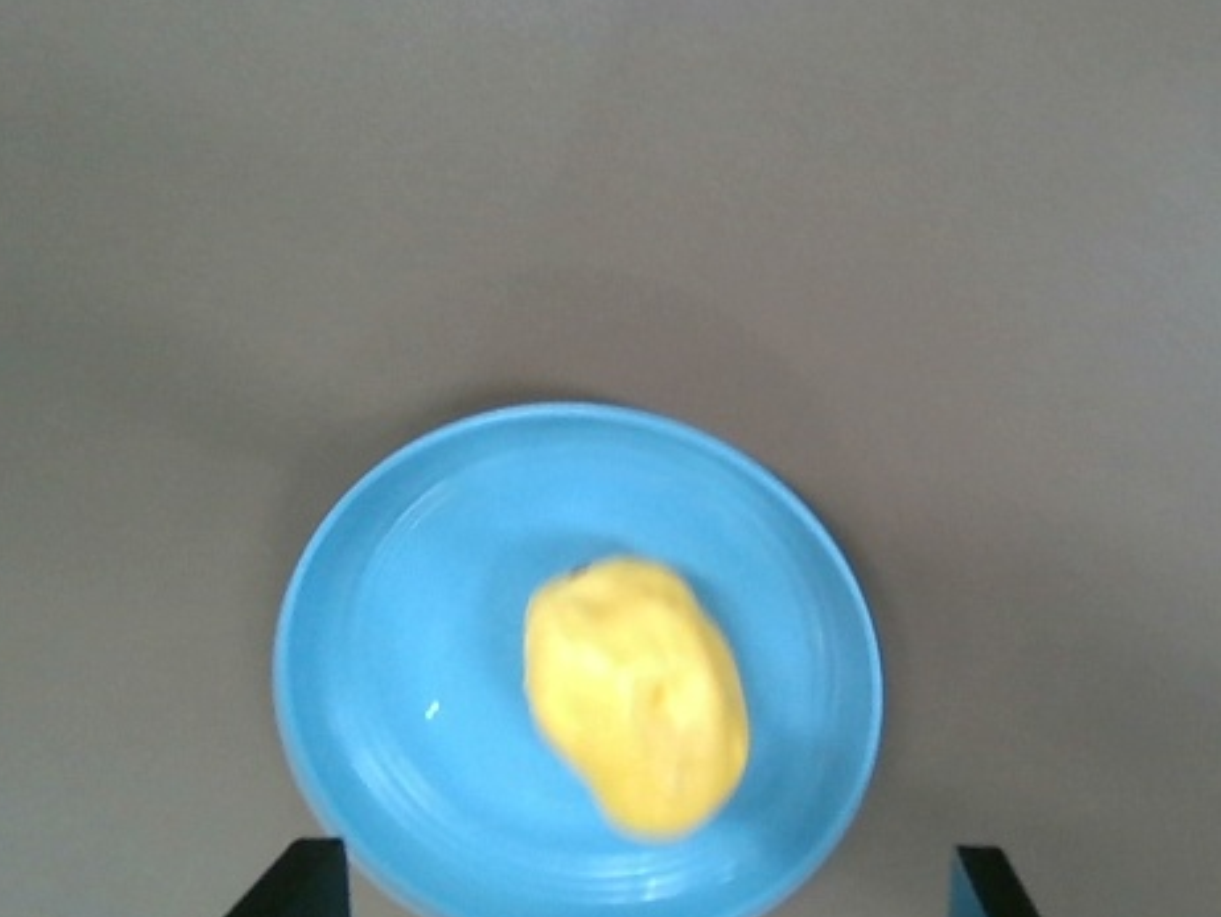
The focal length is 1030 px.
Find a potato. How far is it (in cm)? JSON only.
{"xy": [638, 691], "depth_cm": 29.3}
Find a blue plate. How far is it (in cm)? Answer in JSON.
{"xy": [376, 651], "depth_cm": 34.5}
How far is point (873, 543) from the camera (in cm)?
34.0
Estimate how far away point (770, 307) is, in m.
0.320
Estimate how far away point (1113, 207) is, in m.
0.310
